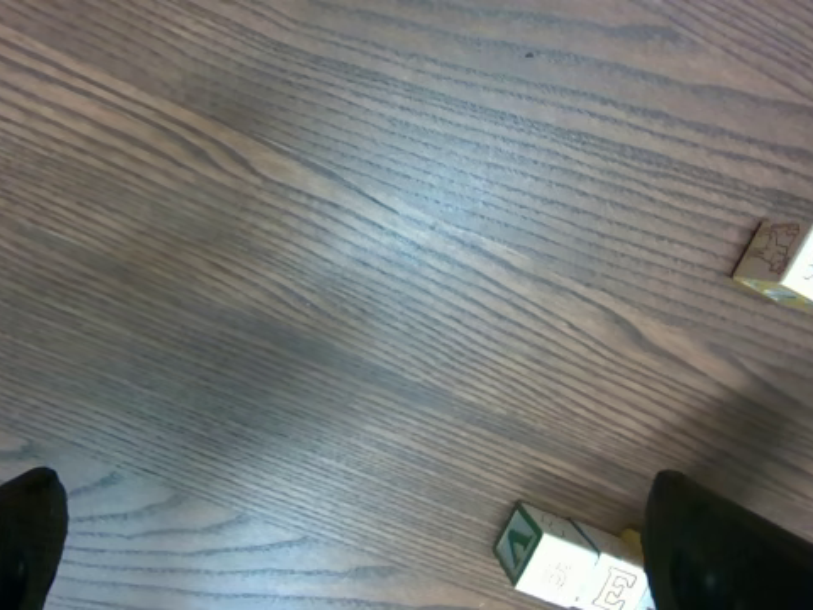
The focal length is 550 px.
Would a person facing the camera need to reach to their left to get the cube near (617, 587)? Answer: Yes.
Sorting the image centre and the cube near (617, 587) by x descending, which comes first, the object or the centre? Answer: The object.
When the gripper slides sideways to push the block near (801, 261), which side of the gripper leads, left or right, from the camera's view? Answer: Right.
